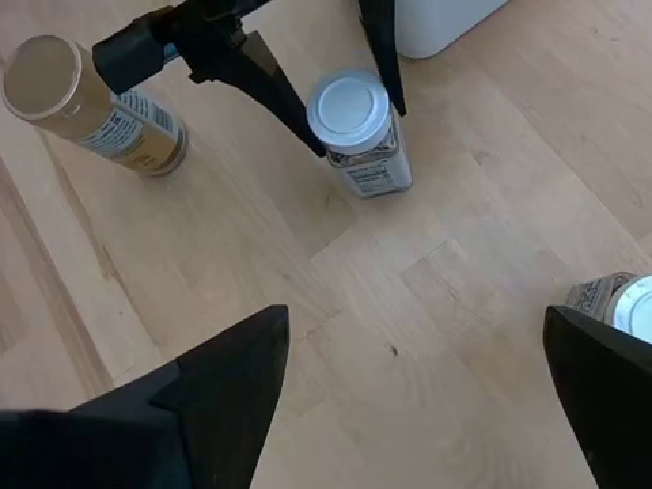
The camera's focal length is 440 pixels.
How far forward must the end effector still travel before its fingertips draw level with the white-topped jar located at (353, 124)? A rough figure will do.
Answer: 5 in
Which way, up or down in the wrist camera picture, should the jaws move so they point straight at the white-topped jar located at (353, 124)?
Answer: Up
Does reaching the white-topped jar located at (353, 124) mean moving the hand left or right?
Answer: Left
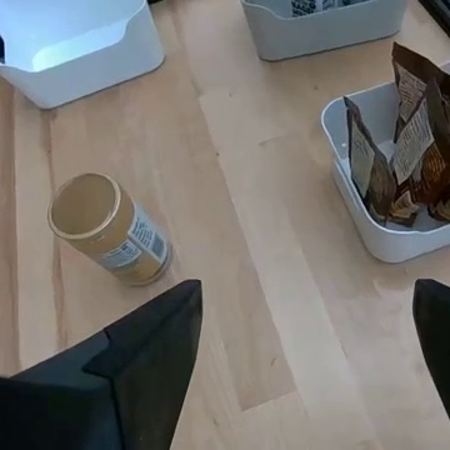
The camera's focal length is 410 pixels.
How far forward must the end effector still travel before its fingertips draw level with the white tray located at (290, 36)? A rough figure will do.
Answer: 16 in
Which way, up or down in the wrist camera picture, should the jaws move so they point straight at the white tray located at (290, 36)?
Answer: Up
